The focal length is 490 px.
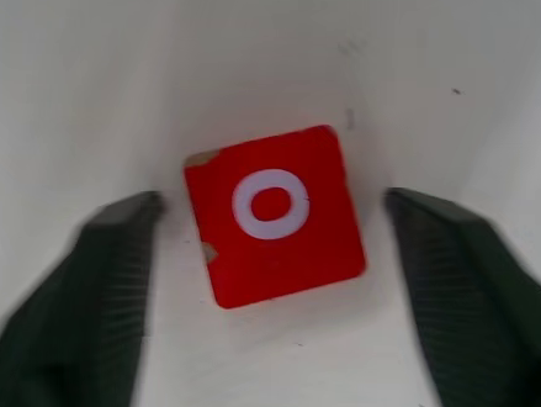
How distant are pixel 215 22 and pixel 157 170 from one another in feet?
0.113

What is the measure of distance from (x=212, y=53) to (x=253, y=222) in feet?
0.122

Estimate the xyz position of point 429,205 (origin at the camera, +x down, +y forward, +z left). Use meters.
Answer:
(0.000, 0.089, -0.029)

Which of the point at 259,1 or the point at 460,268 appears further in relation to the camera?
the point at 259,1

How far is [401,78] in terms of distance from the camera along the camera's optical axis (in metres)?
0.106

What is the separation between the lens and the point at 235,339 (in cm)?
10.7

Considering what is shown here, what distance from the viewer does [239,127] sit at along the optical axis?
104 mm

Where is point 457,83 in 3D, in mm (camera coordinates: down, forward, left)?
(-27, 108, -42)

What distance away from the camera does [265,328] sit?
10.8 cm

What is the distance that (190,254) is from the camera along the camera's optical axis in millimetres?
107

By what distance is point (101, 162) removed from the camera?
0.104 metres

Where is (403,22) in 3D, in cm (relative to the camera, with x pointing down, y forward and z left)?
(-4.0, 10.5, -2.9)

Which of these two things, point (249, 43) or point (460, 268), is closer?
point (460, 268)

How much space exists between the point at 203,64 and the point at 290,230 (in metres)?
0.040

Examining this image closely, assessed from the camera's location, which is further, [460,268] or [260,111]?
[260,111]

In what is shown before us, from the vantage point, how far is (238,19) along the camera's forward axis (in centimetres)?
10.2

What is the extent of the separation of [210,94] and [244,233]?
31 millimetres

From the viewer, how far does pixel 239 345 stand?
10.7 cm

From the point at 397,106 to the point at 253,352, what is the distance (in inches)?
2.44

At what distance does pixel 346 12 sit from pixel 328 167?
3.4 centimetres

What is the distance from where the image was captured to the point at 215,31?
10.2cm
